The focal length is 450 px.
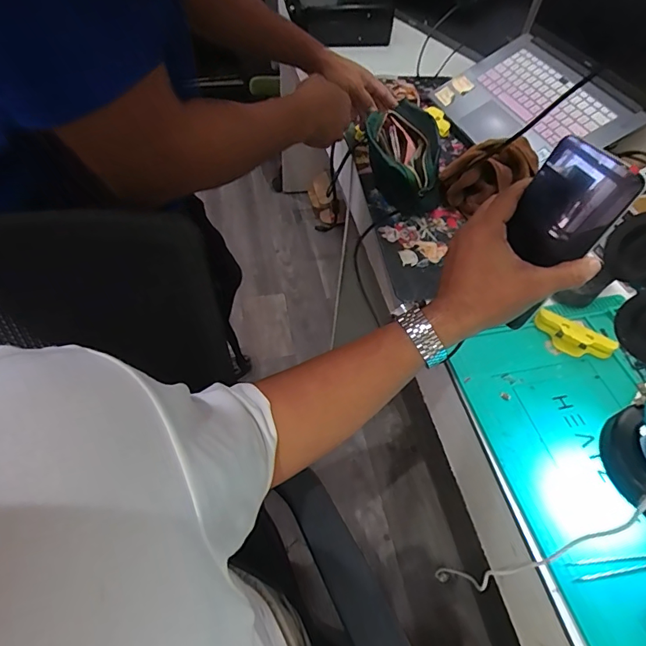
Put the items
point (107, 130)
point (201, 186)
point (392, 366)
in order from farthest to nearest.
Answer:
point (201, 186) > point (392, 366) > point (107, 130)

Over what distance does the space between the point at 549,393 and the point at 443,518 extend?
2.509 ft

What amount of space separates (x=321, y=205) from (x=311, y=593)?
4.319ft

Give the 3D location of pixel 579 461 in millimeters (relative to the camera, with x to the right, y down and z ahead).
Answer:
(275, 149, 477)

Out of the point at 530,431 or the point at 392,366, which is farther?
the point at 530,431

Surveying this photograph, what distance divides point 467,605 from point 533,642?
72.7 centimetres

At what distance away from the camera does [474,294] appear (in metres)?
0.384

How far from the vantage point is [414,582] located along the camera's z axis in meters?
1.083

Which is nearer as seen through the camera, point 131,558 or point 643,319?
point 131,558

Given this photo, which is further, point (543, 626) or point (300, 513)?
point (300, 513)

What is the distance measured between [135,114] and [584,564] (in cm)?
54.5

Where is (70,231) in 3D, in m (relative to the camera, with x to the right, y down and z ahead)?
(-0.201, -0.073, 0.354)

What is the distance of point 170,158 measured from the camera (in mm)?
392

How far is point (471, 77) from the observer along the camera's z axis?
35.61 inches

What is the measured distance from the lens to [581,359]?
1.839 ft

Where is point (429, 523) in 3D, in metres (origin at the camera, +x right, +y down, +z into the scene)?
(0.271, 0.512, 1.138)

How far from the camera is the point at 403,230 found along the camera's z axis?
0.698m

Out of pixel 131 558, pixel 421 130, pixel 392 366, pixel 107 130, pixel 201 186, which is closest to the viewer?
pixel 131 558

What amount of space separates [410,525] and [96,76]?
113.9 centimetres

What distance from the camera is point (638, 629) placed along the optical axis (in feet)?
1.259

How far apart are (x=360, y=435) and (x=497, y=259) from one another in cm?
96.8

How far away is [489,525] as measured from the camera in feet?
1.671

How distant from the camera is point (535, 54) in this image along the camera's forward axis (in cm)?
90.0
